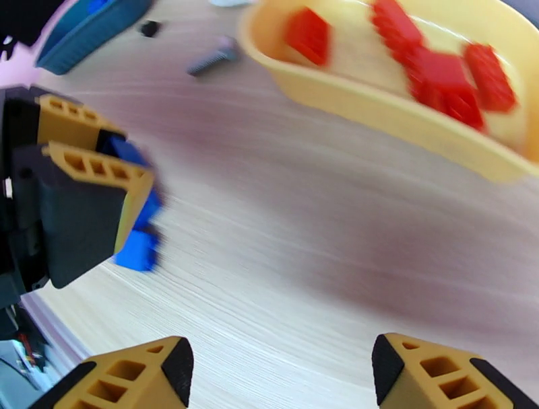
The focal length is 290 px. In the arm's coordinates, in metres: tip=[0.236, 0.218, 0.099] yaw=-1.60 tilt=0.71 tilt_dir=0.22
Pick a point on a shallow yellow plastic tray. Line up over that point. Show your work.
Shallow yellow plastic tray: at (362, 85)
Spot straight below the gripper: (311, 313)
Gap right in the image: about 0.038 m
Gap up in the image: about 0.118 m
Image right, in the arm's axes = (cos(yaw), sin(yaw)) = (cos(-1.60), sin(-1.60)) = (-0.029, -1.000)
Image up, in the arm's axes = (-sin(yaw), cos(yaw)) = (1.000, -0.029)
Move = gap right * image right + gap up * image up = 0.038 * (-0.029, -1.000) + 0.118 * (1.000, -0.029) = (0.117, -0.041) m
New position = tip + move = (0.236, 0.218) + (0.117, -0.041) = (0.353, 0.177) m
Distance to move = sqrt(0.117^2 + (-0.041)^2) = 0.124 m
Lined up already (within 0.02 m)? 0.124 >= 0.02, so no
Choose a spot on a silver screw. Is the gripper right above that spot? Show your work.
Silver screw: at (227, 52)
Spot straight below the gripper: (311, 313)
Gap right in the image: about -0.060 m
Gap up in the image: about 0.208 m
Image right, in the arm's axes = (cos(yaw), sin(yaw)) = (cos(-1.60), sin(-1.60)) = (-0.029, -1.000)
Image up, in the arm's axes = (-sin(yaw), cos(yaw)) = (1.000, -0.029)
Move = gap right * image right + gap up * image up = -0.060 * (-0.029, -1.000) + 0.208 * (1.000, -0.029) = (0.210, 0.054) m
New position = tip + move = (0.236, 0.218) + (0.210, 0.054) = (0.446, 0.272) m
Distance to move = sqrt(0.210^2 + 0.054^2) = 0.217 m
Lined up (within 0.02 m)? 0.217 >= 0.02, so no
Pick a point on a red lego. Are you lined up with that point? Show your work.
Red lego: at (496, 95)
Spot straight below the gripper: (311, 313)
Gap right in the image: about 0.157 m
Gap up in the image: about 0.146 m
Image right, in the arm's axes = (cos(yaw), sin(yaw)) = (cos(-1.60), sin(-1.60)) = (-0.029, -1.000)
Image up, in the arm's axes = (-sin(yaw), cos(yaw)) = (1.000, -0.029)
Move = gap right * image right + gap up * image up = 0.157 * (-0.029, -1.000) + 0.146 * (1.000, -0.029) = (0.141, -0.161) m
New position = tip + move = (0.236, 0.218) + (0.141, -0.161) = (0.377, 0.057) m
Distance to move = sqrt(0.141^2 + (-0.161)^2) = 0.214 m
Lined up (within 0.02 m)? 0.214 >= 0.02, so no
